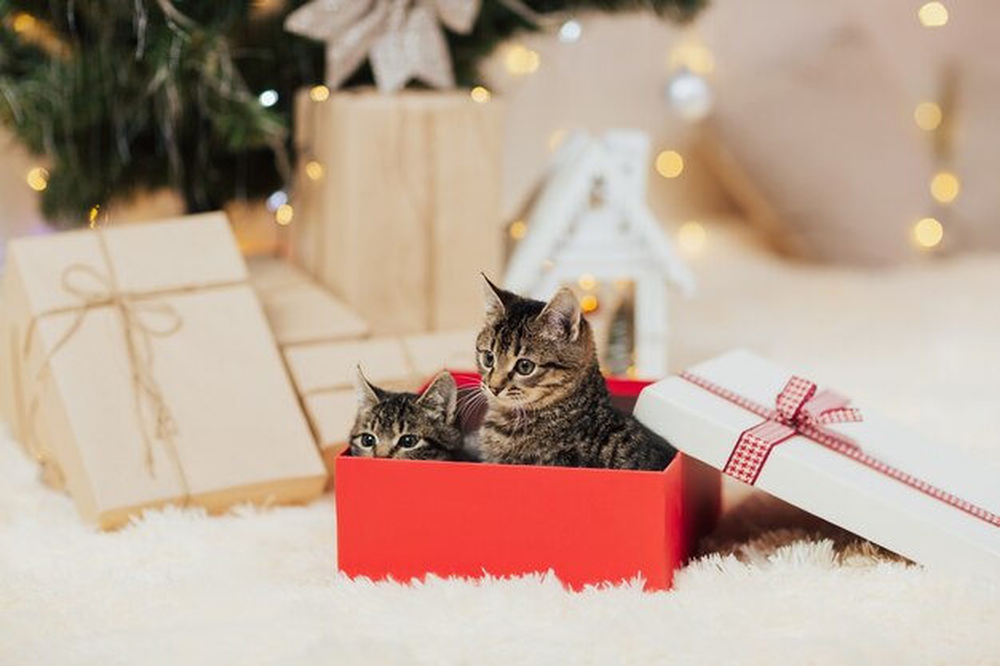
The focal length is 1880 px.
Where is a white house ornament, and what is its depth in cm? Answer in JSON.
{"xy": [603, 235], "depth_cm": 196.5}
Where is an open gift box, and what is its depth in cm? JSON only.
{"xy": [521, 515], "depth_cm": 146.6}
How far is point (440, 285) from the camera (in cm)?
196.5
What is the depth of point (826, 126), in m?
2.561
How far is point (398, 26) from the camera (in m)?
1.975
